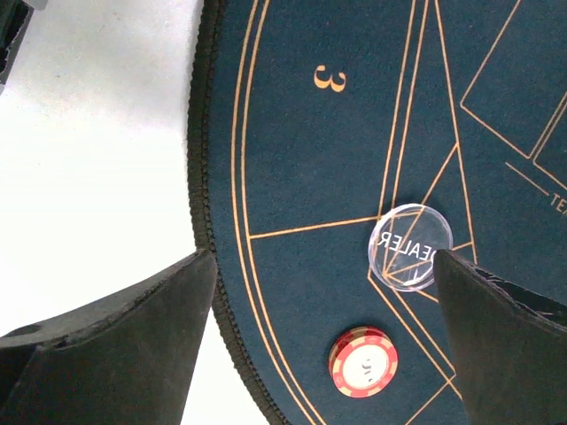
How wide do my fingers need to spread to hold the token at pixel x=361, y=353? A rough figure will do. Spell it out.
Four centimetres
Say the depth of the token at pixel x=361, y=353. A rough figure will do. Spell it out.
Twenty-two centimetres
